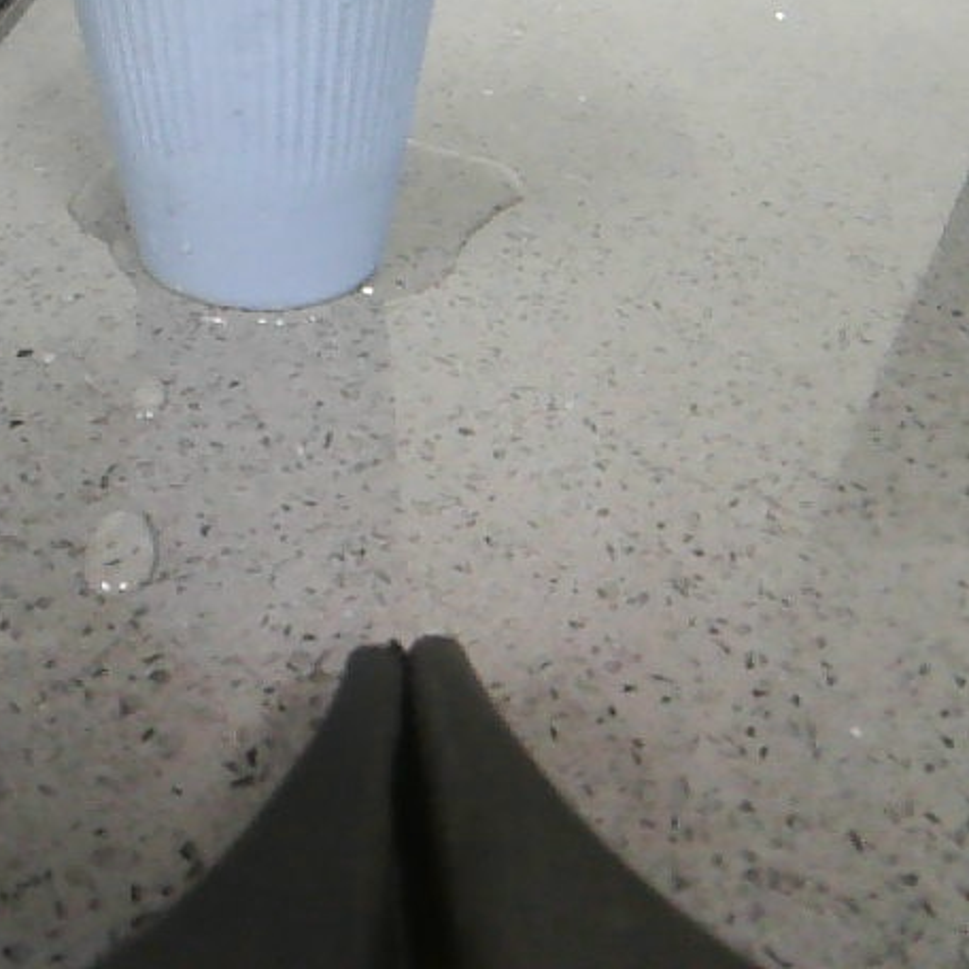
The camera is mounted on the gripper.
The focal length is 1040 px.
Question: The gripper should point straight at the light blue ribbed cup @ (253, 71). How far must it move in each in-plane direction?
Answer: 0.03 m to the left / 0.07 m up

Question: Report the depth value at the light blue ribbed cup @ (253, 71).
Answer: ~0.18 m

